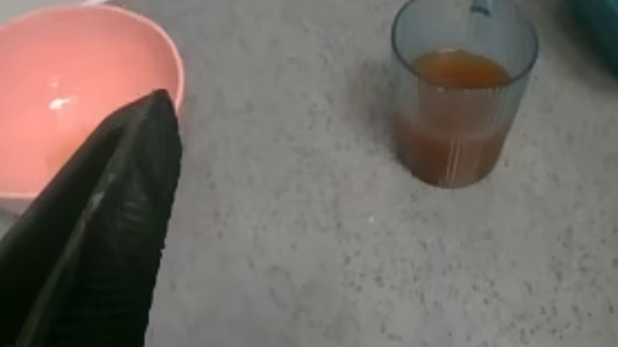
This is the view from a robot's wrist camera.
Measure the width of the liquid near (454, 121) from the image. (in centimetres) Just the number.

6.3

